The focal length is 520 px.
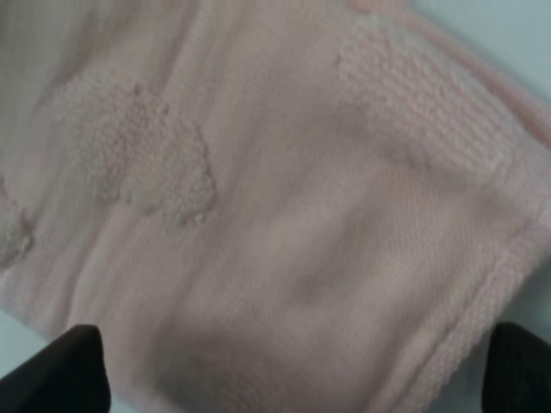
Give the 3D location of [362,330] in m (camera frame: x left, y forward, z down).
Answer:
(-0.020, 0.121, 0.028)

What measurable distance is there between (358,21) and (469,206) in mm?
44

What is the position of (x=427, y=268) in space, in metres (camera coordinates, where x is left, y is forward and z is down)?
(-0.032, 0.113, 0.013)

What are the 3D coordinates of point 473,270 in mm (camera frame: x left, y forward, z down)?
(-41, 111, 13)

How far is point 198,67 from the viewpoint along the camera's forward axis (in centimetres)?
11.8

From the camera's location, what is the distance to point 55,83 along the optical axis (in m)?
0.129

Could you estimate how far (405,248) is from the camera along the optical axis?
0.375 feet

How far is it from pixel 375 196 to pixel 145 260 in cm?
6.1

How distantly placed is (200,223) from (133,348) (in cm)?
4.3

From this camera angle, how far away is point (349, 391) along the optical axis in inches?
4.93

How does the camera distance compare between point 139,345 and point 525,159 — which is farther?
point 139,345

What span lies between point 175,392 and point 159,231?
0.150ft

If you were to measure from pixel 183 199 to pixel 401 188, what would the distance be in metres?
0.051

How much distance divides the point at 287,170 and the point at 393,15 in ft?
0.128

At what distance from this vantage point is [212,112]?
119 millimetres

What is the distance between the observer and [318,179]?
4.61 inches

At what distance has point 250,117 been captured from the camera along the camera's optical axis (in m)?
0.117

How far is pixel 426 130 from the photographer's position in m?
0.106

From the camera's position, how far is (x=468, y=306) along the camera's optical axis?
0.112m
